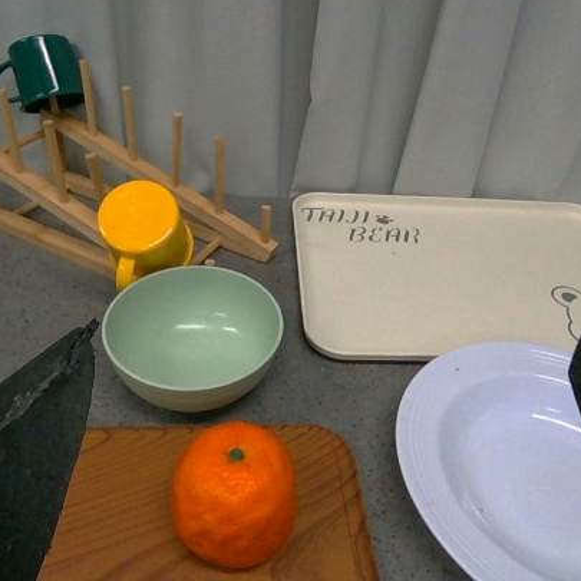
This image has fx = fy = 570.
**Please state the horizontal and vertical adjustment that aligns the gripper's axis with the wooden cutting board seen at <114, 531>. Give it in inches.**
It's 4.2in to the left and 10.1in down.

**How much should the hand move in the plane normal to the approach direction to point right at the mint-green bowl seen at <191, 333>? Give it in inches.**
You'd move 3.2in to the left and 9.6in down.

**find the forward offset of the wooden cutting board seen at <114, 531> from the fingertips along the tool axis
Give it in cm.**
13.4cm from the fingertips.

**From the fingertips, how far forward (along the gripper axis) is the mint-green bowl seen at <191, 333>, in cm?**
Estimated 30.8cm.

